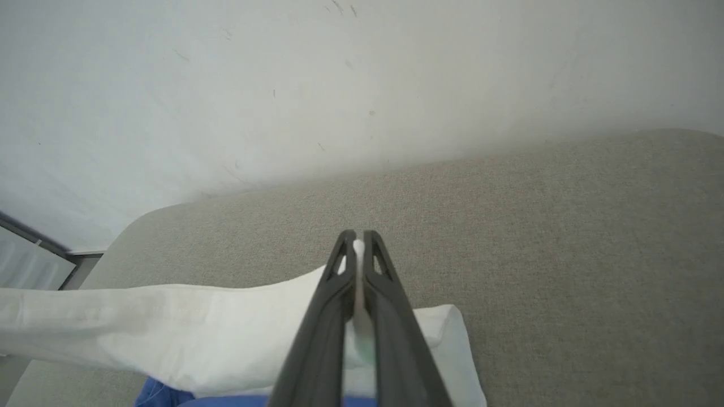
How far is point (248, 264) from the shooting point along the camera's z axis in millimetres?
369

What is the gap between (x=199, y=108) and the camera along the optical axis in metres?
0.52

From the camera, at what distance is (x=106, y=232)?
108.0 cm

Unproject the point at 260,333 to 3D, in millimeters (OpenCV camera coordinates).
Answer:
(-50, 67, 138)

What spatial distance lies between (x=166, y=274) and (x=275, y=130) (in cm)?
30.5

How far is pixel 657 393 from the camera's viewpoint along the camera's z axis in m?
0.17

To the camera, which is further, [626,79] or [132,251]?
[132,251]

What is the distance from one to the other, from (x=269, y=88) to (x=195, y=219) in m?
0.28

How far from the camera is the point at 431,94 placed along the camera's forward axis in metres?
0.42

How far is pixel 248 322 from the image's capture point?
143 mm

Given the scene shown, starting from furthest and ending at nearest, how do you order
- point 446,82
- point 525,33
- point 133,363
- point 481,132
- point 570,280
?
point 481,132
point 446,82
point 525,33
point 570,280
point 133,363

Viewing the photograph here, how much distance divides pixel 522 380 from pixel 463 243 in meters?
0.13

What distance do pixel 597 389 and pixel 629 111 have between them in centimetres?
40.7

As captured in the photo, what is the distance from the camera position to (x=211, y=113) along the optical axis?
1.725 ft

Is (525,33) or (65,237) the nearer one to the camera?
(525,33)

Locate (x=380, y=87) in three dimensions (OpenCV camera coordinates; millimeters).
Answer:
(31, -176, 429)

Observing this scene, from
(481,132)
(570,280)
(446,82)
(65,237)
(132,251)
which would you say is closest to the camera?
(570,280)

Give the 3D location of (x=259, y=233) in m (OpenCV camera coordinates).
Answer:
(-0.148, 0.047, 0.409)

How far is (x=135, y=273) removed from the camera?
0.46 meters

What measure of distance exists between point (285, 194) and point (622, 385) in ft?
1.44

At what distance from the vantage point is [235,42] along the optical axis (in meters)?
0.41

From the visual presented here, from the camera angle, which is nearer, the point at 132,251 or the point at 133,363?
the point at 133,363

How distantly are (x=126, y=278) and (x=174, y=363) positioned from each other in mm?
446
